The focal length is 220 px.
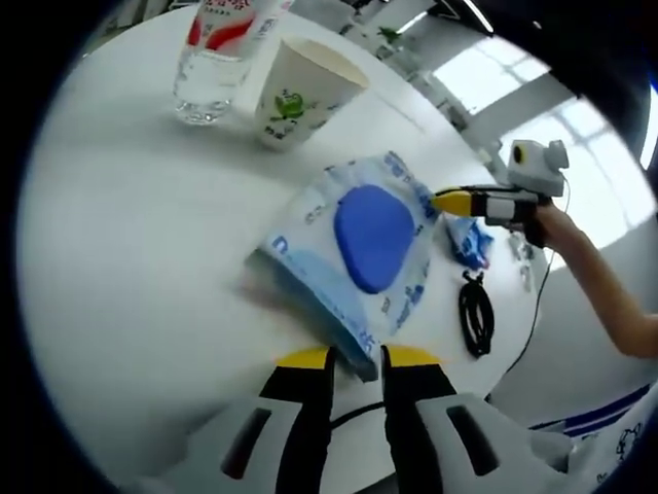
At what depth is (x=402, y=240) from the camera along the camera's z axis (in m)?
0.19

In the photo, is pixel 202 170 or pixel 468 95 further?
pixel 468 95

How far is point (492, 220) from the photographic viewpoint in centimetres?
21.7

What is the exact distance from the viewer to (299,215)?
129 mm

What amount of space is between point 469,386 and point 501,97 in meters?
3.39

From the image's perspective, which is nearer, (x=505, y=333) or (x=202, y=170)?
(x=202, y=170)

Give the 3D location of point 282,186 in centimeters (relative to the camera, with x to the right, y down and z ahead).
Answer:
(-4.8, -4.8, 14.5)

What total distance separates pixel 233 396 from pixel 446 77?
4249mm

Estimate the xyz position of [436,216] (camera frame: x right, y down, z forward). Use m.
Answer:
(0.105, -0.046, 0.250)

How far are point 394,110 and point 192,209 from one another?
43.7 centimetres

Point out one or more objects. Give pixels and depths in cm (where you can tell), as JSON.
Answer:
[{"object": "clear water bottle", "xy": [216, 62]}, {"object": "round white table", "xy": [124, 238]}, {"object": "small blue packet", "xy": [472, 241], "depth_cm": 31.0}, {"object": "coiled black cable", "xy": [475, 314]}, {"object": "paper cup", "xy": [302, 98], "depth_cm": 10.9}]

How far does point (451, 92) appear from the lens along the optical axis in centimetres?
247.1

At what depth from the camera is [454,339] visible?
0.709 feet

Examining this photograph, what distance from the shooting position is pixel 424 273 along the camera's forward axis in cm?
20.1

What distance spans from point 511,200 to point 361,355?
0.22 meters

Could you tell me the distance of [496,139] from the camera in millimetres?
1192

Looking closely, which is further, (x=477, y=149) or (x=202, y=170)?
(x=477, y=149)

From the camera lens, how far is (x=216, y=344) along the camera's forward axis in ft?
0.28
